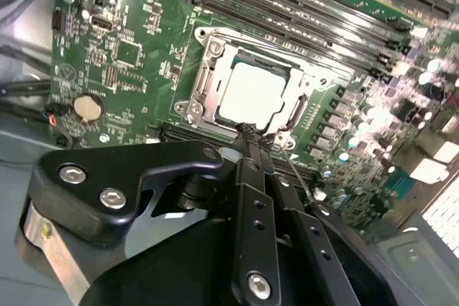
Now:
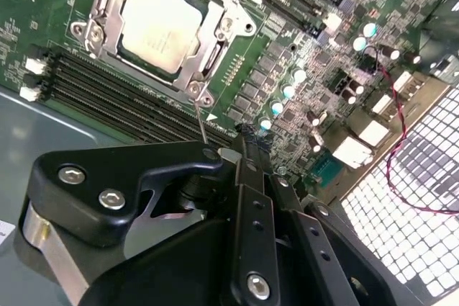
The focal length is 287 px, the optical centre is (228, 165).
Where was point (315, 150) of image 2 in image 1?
[390, 170]
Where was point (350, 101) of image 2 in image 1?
[420, 126]
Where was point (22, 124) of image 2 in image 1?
hidden
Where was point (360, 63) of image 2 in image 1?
[426, 92]
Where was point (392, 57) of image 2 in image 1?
[456, 85]
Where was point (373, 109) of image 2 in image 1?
[442, 129]
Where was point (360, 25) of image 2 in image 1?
[422, 61]
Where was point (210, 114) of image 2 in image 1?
[292, 154]
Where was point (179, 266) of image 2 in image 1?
on the gripper
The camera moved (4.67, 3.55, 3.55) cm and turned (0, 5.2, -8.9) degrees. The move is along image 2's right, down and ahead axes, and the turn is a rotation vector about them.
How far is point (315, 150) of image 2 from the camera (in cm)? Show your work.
Same point in image 1: (390, 170)
Lens distortion: small
Corrected for the turn = (390, 170) rotated by (0, -5.2, 8.9) degrees = (355, 192)
Disparity in y = 192 - 150 = 42 px
Pixels from centre = 192 - 165 = 27 px
Depth = (focal length · move down - pixels from centre · move ahead) / disparity = (287 · 3.55 - 27 · 3.55) / 42 = (1018.85 - 95.85) / 42 = 923 / 42 = 22.0 cm
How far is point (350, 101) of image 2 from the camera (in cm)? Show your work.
Same point in image 1: (420, 126)
Lens distortion: small
Corrected for the turn = (420, 126) rotated by (0, -5.2, 8.9) degrees = (388, 155)
Disparity in y = 155 - 101 = 54 px
Pixels from centre = 155 - 165 = -10 px
Depth = (focal length · move down - pixels from centre · move ahead) / disparity = (287 · 3.55 - (-10) · 3.55) / 54 = (1018.85 - (-35.5)) / 54 = 1054.35 / 54 = 19.5 cm
